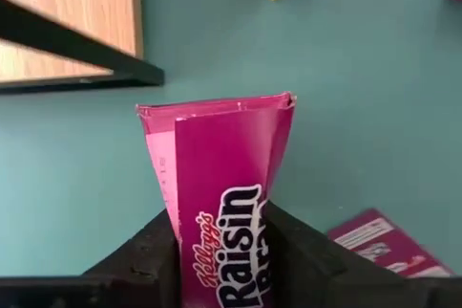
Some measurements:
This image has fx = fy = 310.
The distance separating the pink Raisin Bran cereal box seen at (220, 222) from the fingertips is 1.4 in.
